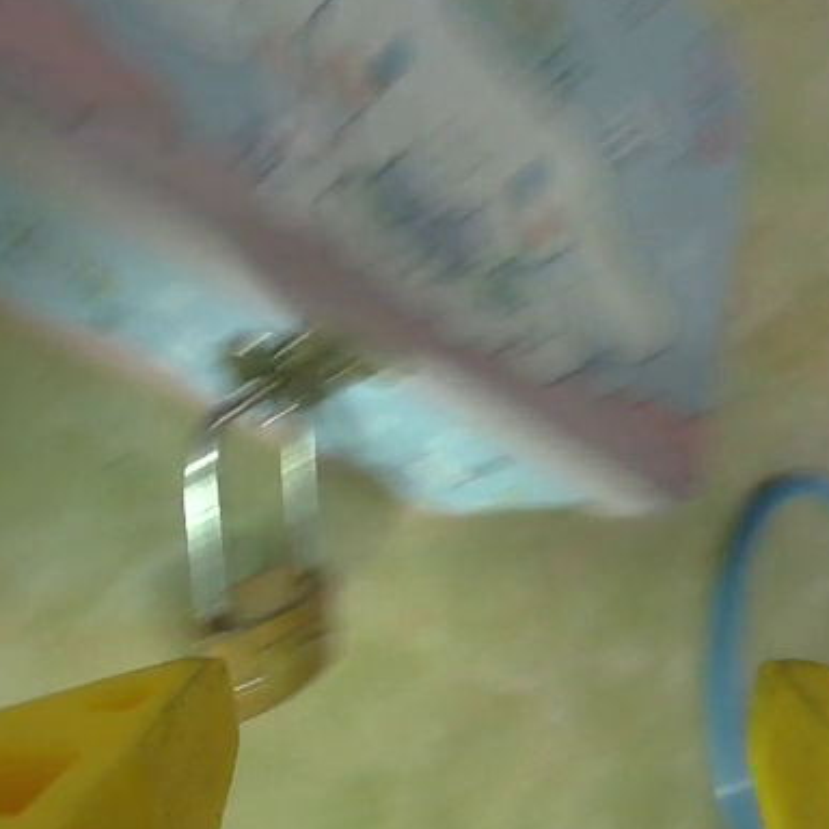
If the camera rolled a half turn around its lens axis, which side of the image would the padlock be on, right or left? Answer: Right.
With x growing to the right, is centre_x minus the padlock's x less than zero? Answer: No.
